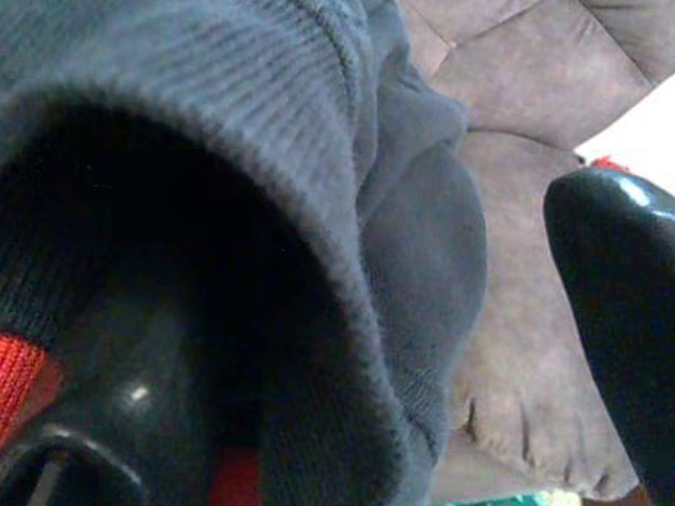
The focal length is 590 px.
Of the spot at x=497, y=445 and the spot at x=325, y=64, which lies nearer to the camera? the spot at x=325, y=64
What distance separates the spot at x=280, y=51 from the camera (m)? roughly 0.058 meters
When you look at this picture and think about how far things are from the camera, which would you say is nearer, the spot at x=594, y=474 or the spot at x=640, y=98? the spot at x=594, y=474
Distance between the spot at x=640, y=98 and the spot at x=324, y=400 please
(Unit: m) roughly 1.093 meters
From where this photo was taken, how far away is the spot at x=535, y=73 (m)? roughly 0.916 meters
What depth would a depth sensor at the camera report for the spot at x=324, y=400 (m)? roughly 0.063 meters
